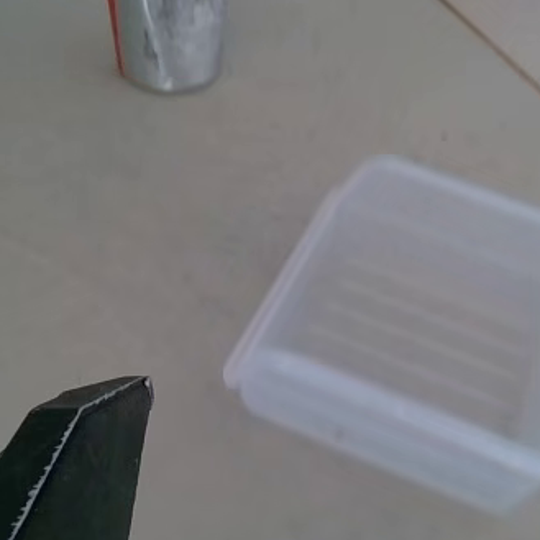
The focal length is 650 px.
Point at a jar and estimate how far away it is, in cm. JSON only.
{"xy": [163, 10], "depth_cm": 28.4}
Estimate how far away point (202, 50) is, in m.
0.313
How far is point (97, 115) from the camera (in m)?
0.307
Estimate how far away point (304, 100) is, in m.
0.332
